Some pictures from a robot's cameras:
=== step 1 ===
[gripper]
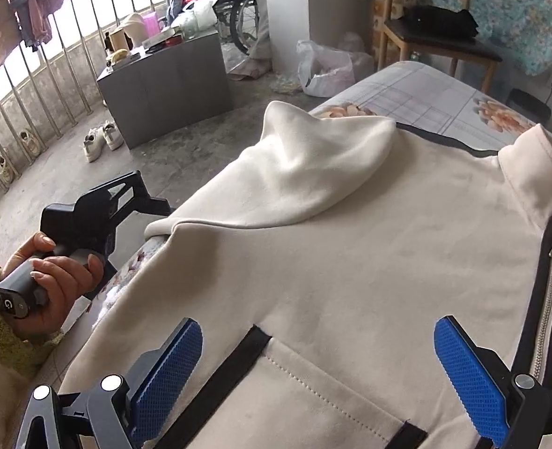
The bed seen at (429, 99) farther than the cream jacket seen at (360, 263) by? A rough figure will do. approx. 5 in
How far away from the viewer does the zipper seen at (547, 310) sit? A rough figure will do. approx. 5 in
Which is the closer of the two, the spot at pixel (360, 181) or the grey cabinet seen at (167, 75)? the spot at pixel (360, 181)
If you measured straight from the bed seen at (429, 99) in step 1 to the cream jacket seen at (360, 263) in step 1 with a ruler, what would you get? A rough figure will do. approx. 11 in
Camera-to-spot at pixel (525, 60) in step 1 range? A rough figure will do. approx. 33 in
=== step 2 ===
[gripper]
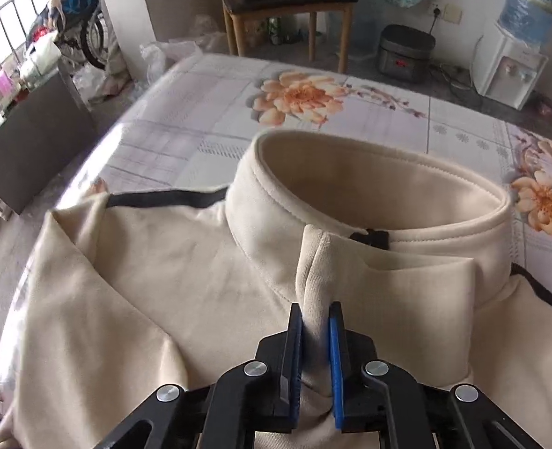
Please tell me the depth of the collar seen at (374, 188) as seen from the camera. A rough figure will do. approx. 7 in
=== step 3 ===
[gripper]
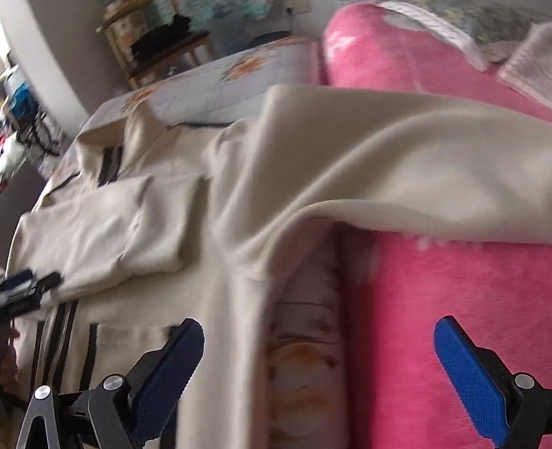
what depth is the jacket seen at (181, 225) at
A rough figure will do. approx. 9 in
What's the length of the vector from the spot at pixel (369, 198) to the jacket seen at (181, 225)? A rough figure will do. approx. 6 in
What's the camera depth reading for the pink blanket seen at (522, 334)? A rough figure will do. approx. 4 in
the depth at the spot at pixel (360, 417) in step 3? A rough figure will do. approx. 6 in
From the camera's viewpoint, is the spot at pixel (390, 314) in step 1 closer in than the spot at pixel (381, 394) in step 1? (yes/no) no
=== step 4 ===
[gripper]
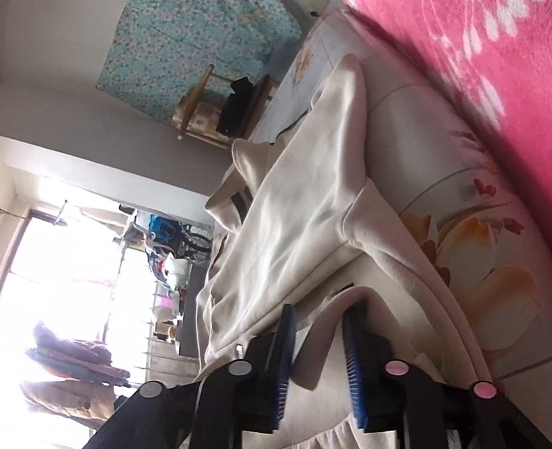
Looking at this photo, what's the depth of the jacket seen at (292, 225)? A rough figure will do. approx. 10 in
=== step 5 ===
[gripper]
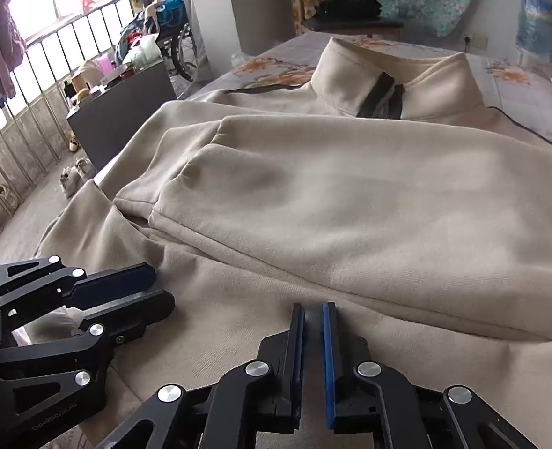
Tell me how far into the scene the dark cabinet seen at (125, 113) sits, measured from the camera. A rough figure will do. approx. 47 in
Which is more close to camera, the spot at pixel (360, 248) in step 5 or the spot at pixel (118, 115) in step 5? the spot at pixel (360, 248) in step 5
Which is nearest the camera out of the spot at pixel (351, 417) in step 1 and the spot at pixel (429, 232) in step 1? the spot at pixel (351, 417) in step 1
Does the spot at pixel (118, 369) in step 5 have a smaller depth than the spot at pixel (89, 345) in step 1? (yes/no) yes
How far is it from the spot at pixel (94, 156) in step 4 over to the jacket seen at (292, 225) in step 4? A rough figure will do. approx. 72 in
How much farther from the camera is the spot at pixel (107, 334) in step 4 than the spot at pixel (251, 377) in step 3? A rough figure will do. 79 in
